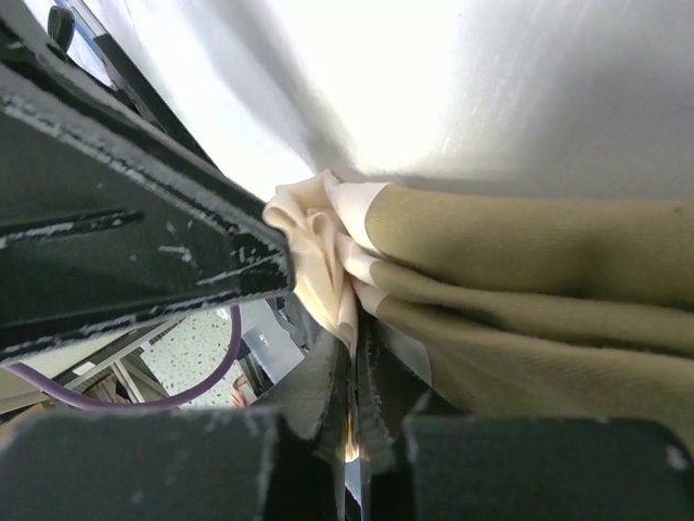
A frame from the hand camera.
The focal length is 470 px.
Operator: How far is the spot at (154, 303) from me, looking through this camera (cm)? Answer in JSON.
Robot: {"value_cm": 10.6}
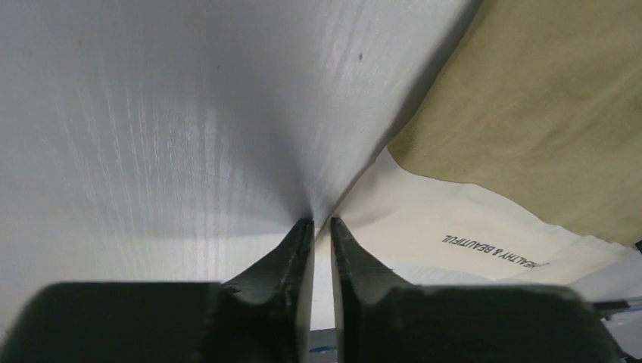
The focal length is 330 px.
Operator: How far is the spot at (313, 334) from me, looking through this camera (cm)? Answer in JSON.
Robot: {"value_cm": 29.5}
